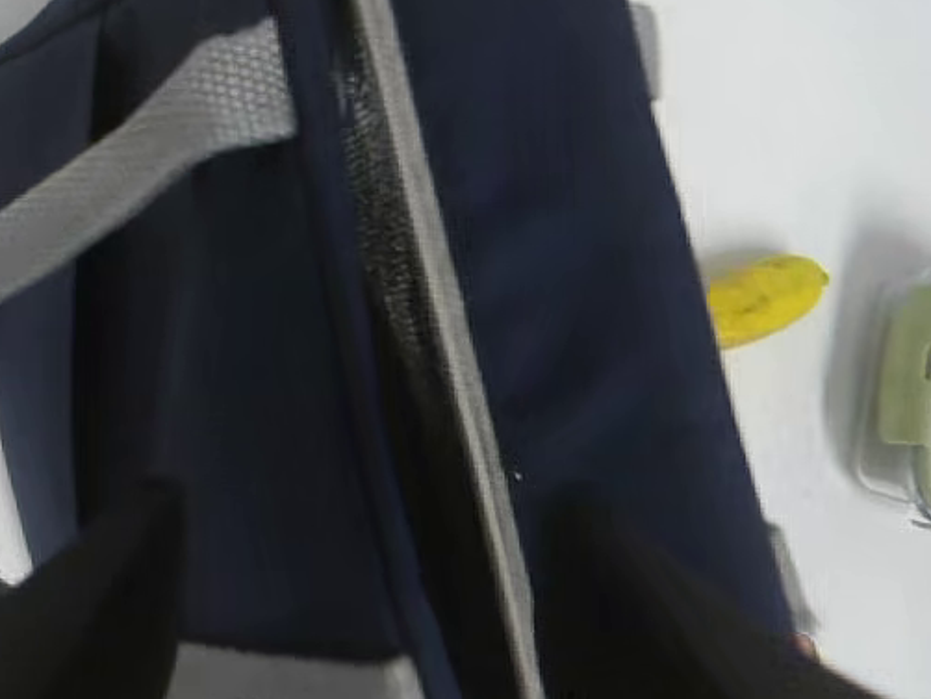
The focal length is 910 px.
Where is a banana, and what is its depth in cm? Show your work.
Position in the image: (772, 292)
Edge pixels: (753, 263), (781, 329)
Apparent span = √((781 − 753)² + (329 − 263)²) = 72 px
Actual span ≈ 3.6 cm
Depth = focal length × actual span ÷ apparent span = 910 × 3.6 ÷ 72 = 45.5 cm
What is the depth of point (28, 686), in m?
0.070
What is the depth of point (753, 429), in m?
0.481
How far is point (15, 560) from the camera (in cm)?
32.3
